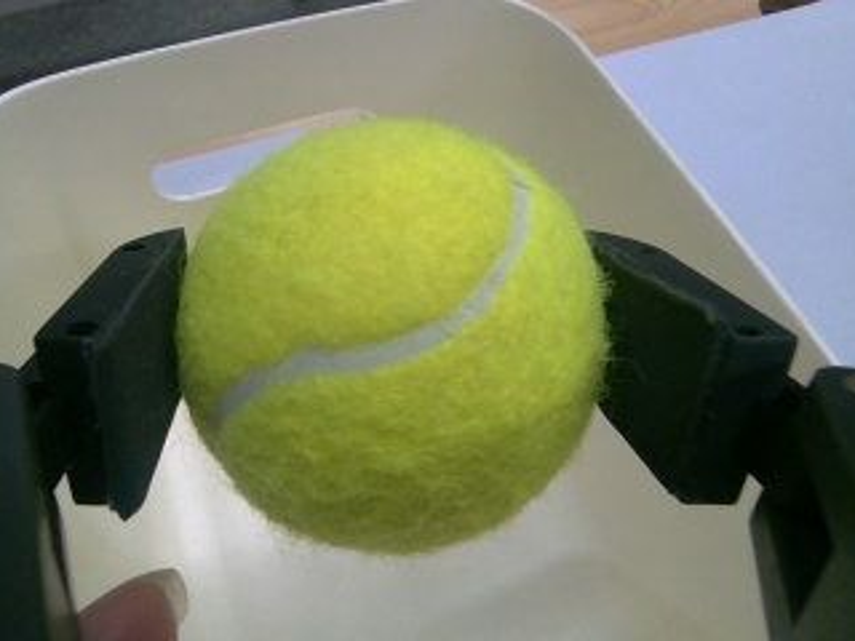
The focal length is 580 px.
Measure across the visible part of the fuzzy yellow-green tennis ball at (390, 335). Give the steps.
Physical size ≈ 6.8 cm
Opposite edges: (177, 335), (605, 335)
Size in the image = 605 - 177 = 428 px
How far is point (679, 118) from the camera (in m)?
0.350
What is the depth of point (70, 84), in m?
0.161
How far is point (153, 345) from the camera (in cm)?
9.1
